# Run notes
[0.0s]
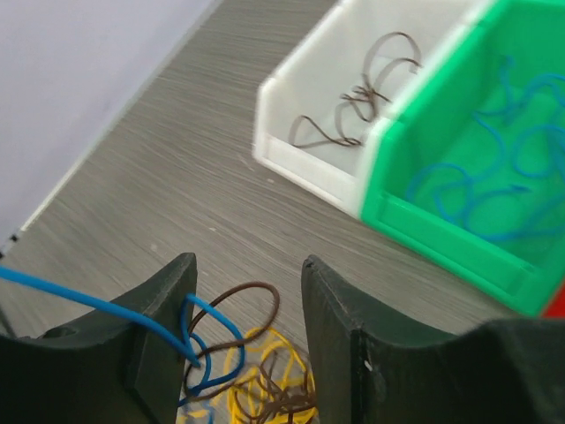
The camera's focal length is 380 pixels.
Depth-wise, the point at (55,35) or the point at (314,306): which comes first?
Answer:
The point at (314,306).
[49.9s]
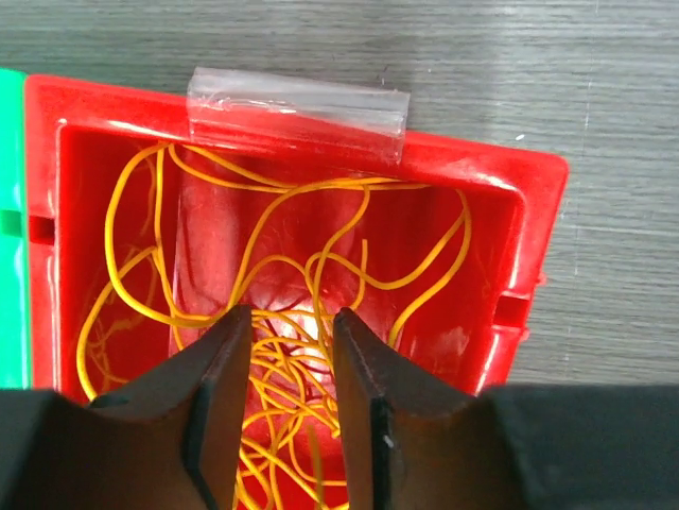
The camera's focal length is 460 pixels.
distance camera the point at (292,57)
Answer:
165 mm.
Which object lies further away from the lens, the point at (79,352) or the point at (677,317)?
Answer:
The point at (677,317).
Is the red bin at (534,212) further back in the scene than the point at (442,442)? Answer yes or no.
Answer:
Yes.
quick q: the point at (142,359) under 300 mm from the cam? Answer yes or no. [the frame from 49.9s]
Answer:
Yes.
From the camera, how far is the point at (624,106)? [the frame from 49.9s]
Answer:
169 mm.
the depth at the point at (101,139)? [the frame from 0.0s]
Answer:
528 mm.
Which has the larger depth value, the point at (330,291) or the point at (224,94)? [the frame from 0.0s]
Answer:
The point at (224,94).
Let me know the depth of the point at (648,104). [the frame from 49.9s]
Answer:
168 mm.
